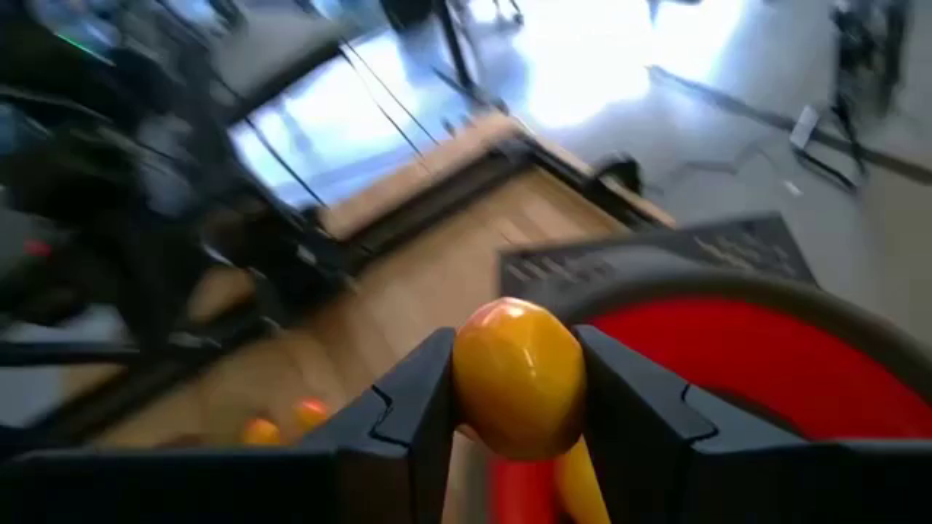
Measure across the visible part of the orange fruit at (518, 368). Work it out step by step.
Real span ≈ 2.9 cm
Opposite edges: (518, 300), (518, 459)
Apparent span = 459 - 300 = 159 px
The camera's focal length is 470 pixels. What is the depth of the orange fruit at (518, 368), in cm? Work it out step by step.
Depth = focal length * real span / apparent span = 470 * 2.9 / 159 = 8.6 cm
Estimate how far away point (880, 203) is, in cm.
144.8
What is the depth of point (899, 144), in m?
1.574
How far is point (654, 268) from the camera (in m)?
0.241
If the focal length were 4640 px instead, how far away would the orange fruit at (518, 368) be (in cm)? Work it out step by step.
Depth = focal length * real span / apparent span = 4640 * 2.9 / 159 = 84.6 cm
